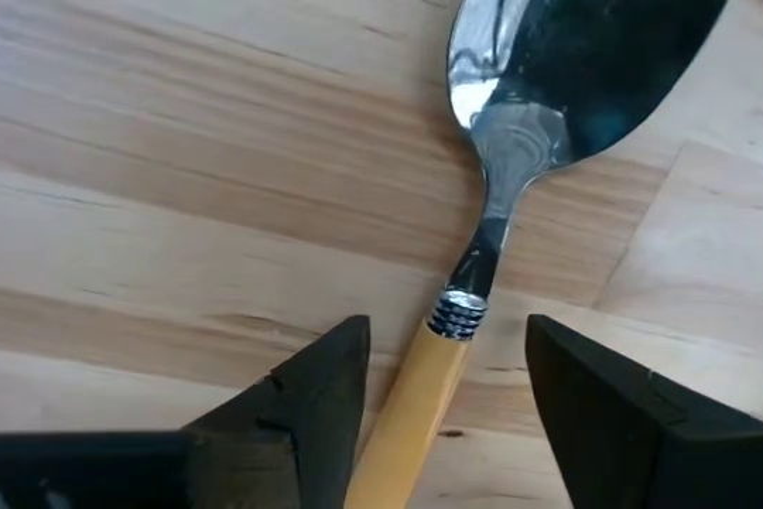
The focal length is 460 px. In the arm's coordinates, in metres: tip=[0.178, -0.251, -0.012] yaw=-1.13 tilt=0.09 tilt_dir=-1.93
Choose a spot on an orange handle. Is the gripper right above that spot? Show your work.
Orange handle: pixel (421, 403)
Spot straight below the gripper: (453, 332)
Offset right in the image ~ -0.008 m
Offset up in the image ~ -0.016 m
Image right, in the arm's axes = (cos(yaw), sin(yaw)) = (cos(-1.13), sin(-1.13)) = (0.427, -0.904)
Image up, in the arm's axes = (-sin(yaw), cos(yaw)) = (0.904, 0.427)
Move = offset right * image right + offset up * image up = -0.008 * (0.427, -0.904) + (-0.016) * (0.904, 0.427) = (-0.018, 0.000) m
New position = tip + move = (0.178, -0.251) + (-0.018, 0.000) = (0.160, -0.251) m
Length of the move = sqrt((-0.018)**2 + 0.000**2) = 0.018 m
Lined up (within 0.02 m)? 0.018 < 0.02, so yes
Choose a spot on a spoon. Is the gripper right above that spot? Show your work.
Spoon: pixel (492, 241)
Spot straight below the gripper: (453, 332)
Offset right in the image ~ 0.006 m
Offset up in the image ~ 0.025 m
Image right, in the arm's axes = (cos(yaw), sin(yaw)) = (cos(-1.13), sin(-1.13)) = (0.427, -0.904)
Image up, in the arm's axes = (-sin(yaw), cos(yaw)) = (0.904, 0.427)
Move = offset right * image right + offset up * image up = 0.006 * (0.427, -0.904) + 0.025 * (0.904, 0.427) = (0.025, 0.005) m
New position = tip + move = (0.178, -0.251) + (0.025, 0.005) = (0.203, -0.246) m
Length of the move = sqrt(0.025**2 + 0.005**2) = 0.025 m
Lined up (within 0.02 m)? 0.025 >= 0.02, so no
